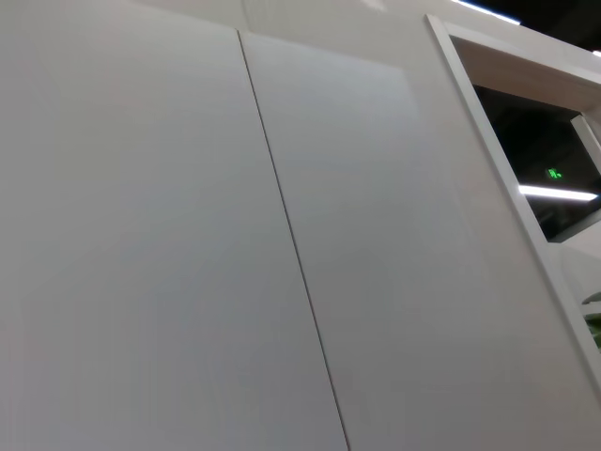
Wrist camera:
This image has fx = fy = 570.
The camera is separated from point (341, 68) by 1094 mm.
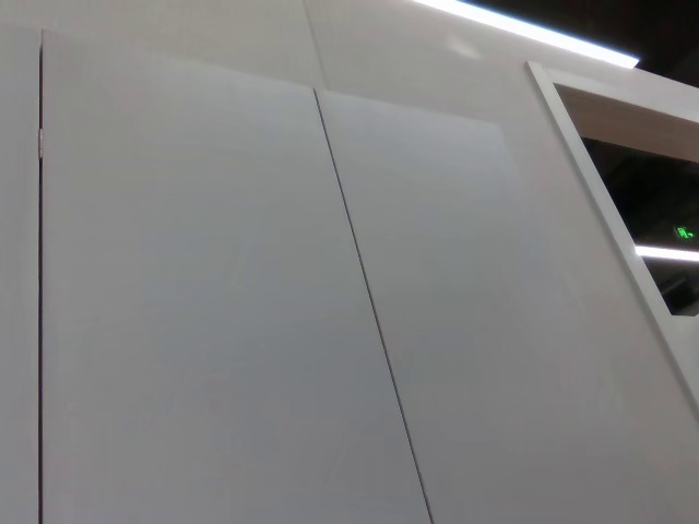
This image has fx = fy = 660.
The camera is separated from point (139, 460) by 600 mm.
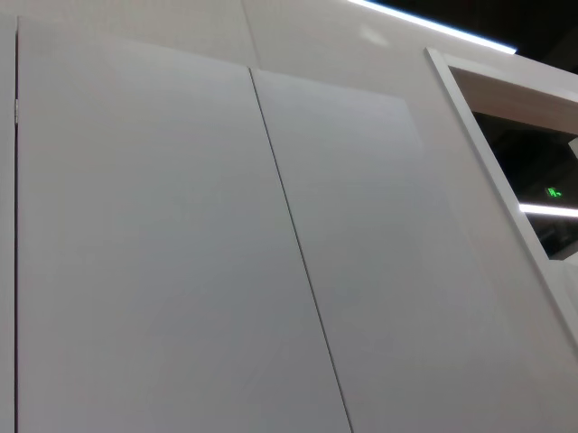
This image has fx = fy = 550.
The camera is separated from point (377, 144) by 1088 mm.
